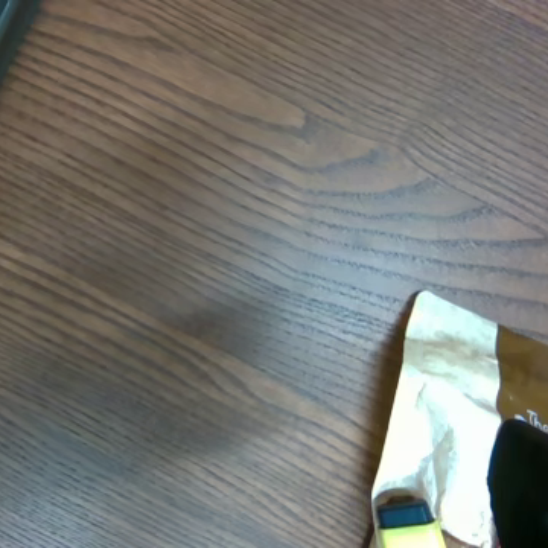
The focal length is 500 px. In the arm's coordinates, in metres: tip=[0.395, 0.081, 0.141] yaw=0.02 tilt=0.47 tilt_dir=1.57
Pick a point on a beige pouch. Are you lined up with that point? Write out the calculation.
Beige pouch: at (483, 375)
Where the gripper would land: (201, 349)
Offset right in the picture: about 0.130 m
Offset up in the picture: about -0.010 m
Picture right, in the arm's axes = (cos(yaw), sin(yaw)) = (cos(0.02), sin(0.02)) = (1.000, 0.020)
Picture up, in the arm's axes = (-sin(yaw), cos(yaw)) = (-0.020, 1.000)
Move = offset right * picture right + offset up * picture up = 0.130 * (1.000, 0.020) + (-0.010) * (-0.020, 1.000) = (0.130, -0.007) m
Target = tip + move = (0.395, 0.081) + (0.130, -0.007) = (0.525, 0.074) m
Length of the move = sqrt(0.130^2 + (-0.007)^2) = 0.130 m
Lined up (within 0.02 m)? 0.130 >= 0.02, so no
